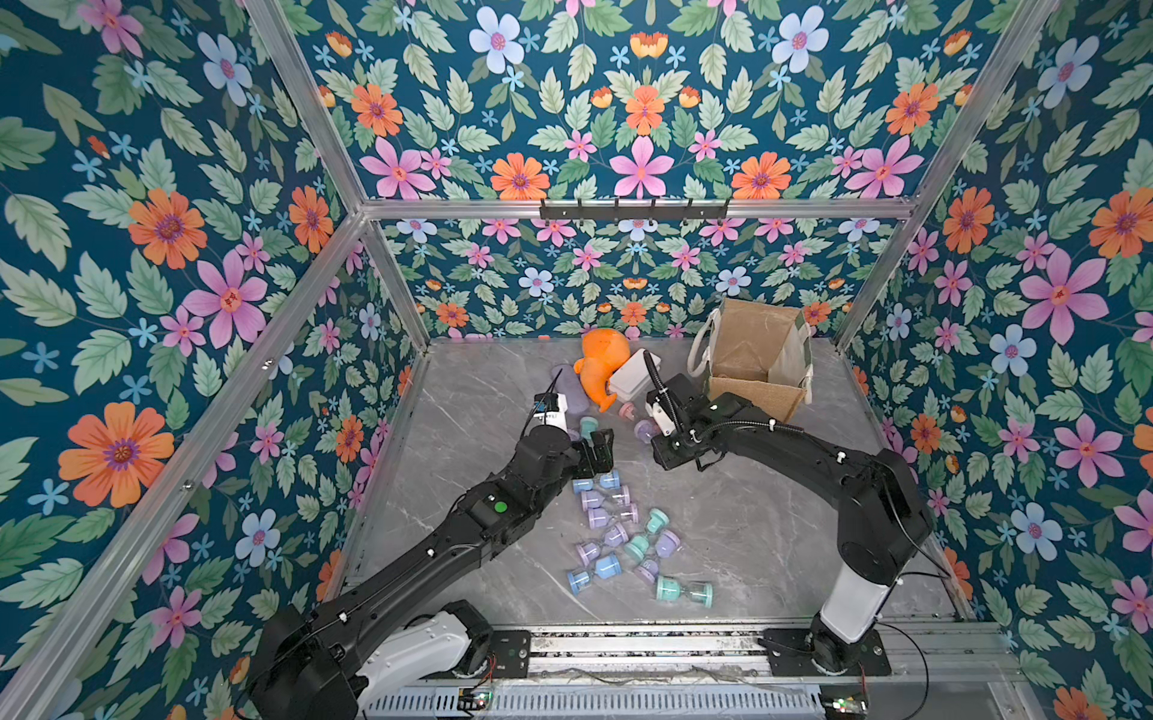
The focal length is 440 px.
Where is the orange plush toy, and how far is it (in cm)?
(605, 350), 110.3 cm
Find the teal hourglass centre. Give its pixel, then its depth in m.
(658, 519), 0.883 m
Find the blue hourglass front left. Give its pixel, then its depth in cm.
(571, 575), 80.9 cm
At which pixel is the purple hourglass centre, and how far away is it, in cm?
(588, 551), 83.2 cm
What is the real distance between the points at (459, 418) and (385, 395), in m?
0.199
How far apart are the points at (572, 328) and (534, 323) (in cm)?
10.8
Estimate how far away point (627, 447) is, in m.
1.001
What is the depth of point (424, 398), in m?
1.111
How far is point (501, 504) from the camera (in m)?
0.557
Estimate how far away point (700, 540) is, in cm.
88.2
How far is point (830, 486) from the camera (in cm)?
50.1
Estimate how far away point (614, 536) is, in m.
0.851
